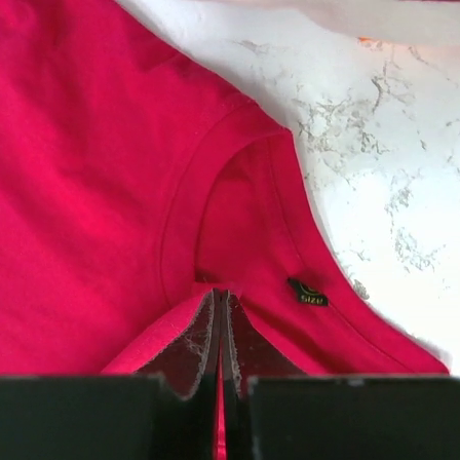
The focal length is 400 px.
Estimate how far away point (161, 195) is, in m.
0.20
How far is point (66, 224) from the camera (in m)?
0.22
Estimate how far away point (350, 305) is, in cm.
20.2
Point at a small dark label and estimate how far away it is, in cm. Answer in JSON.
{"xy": [306, 295], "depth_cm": 19.8}
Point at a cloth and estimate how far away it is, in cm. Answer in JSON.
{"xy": [91, 182], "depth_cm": 20.9}
